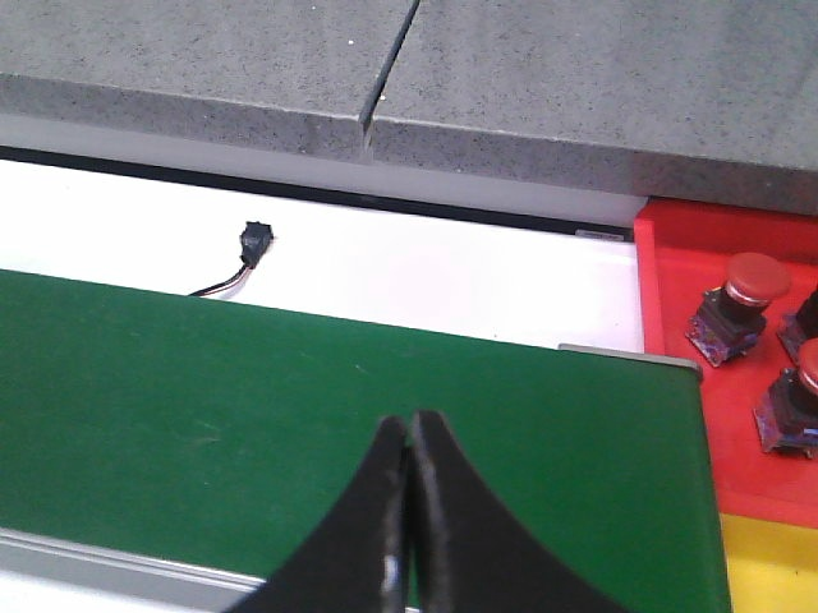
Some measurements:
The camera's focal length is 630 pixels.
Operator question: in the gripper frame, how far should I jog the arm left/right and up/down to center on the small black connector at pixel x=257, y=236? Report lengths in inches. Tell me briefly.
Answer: It's 4.8 inches left and 2.5 inches down.
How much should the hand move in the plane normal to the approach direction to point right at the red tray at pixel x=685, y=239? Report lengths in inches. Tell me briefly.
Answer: You'd move 8.4 inches right and 2.5 inches down.
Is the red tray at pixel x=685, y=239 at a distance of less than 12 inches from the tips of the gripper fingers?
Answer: No
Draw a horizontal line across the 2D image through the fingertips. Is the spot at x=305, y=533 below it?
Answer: Yes.
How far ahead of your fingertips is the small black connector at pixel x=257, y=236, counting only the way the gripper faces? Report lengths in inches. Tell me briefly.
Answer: 15.0 inches from the fingertips.
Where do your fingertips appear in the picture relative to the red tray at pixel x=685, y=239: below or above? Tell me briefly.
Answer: In the picture, the fingertips are below the red tray at pixel x=685, y=239.
